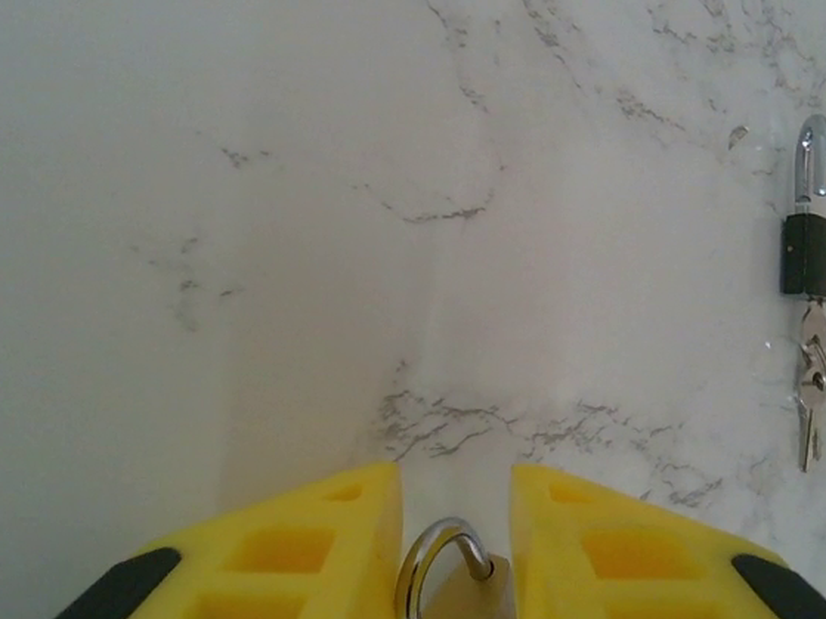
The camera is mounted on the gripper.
Suppose a robot drags the black-bodied padlock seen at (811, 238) a little to the left. Relative to the image, is that away from the centre or toward the centre? Return JSON.

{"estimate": "toward the centre"}

Hooking the black-bodied padlock and towing it leftward across the picture would take it which way, away from the centre or toward the centre? Return JSON.

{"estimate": "toward the centre"}

